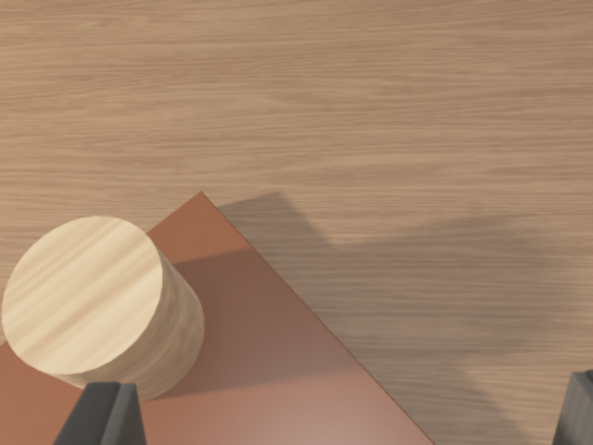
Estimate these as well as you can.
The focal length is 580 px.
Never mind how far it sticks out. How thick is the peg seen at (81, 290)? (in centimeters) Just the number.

5.4

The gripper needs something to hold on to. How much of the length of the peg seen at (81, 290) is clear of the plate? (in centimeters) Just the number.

4.9

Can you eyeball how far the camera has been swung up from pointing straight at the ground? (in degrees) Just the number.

28

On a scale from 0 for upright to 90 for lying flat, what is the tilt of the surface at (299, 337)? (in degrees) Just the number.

90

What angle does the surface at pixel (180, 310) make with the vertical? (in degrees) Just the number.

0

